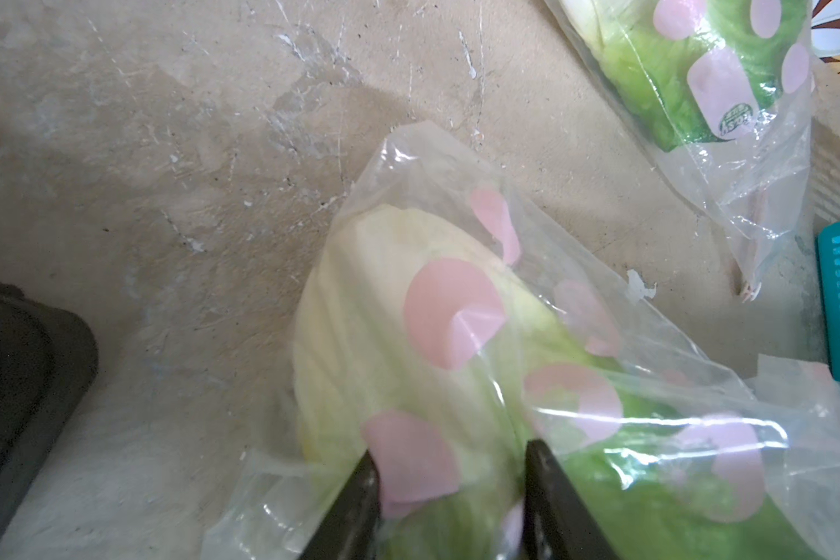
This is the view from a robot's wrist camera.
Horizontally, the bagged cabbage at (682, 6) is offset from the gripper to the right.
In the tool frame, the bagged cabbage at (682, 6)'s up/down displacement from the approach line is eleven centimetres up.
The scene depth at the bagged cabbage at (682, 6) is nineteen centimetres.
